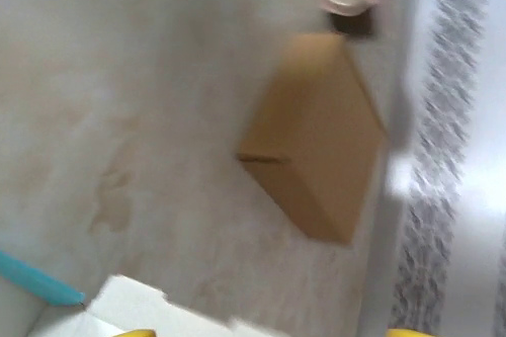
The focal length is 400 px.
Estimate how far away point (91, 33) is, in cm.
23.5
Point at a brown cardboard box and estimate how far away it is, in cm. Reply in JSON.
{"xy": [315, 135], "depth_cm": 34.9}
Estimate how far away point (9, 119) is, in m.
0.20
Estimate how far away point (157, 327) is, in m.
0.20
